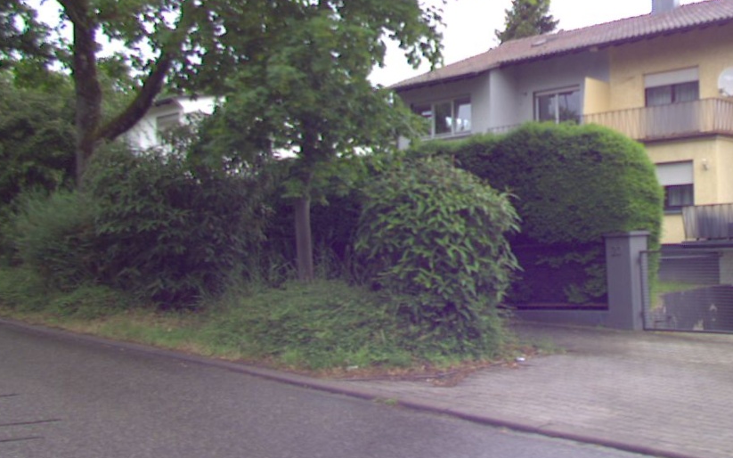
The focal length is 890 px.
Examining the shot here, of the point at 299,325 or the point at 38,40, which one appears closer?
the point at 299,325

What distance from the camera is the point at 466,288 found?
1035cm

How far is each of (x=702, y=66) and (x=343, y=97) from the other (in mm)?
17427

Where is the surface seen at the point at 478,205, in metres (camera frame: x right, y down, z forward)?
(1.29, -0.26, 10.08)

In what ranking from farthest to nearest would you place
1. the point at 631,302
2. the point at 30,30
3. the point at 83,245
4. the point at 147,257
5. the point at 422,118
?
the point at 30,30, the point at 83,245, the point at 147,257, the point at 631,302, the point at 422,118

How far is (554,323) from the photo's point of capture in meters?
12.5

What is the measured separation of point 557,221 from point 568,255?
529 millimetres

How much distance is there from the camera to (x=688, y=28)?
2354cm

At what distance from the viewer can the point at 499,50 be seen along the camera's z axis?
3614 cm

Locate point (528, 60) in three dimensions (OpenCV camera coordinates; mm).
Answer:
(5197, -5287, 28030)

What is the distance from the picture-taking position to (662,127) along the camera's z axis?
2377cm

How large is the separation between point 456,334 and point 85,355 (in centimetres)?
467

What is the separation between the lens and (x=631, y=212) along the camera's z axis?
11.5 meters

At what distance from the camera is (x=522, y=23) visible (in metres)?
50.7

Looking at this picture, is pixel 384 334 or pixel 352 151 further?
pixel 352 151

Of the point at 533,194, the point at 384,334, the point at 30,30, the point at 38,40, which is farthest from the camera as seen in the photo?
the point at 30,30

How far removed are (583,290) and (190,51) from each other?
6084mm

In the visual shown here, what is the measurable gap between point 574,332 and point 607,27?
74.6 ft

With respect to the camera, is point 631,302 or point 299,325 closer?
point 299,325

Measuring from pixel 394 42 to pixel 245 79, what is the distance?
8.17 feet

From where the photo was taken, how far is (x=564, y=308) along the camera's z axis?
1258 centimetres

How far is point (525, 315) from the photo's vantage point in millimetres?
12906

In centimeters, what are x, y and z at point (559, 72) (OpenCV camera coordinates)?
(628, -494, 2827)
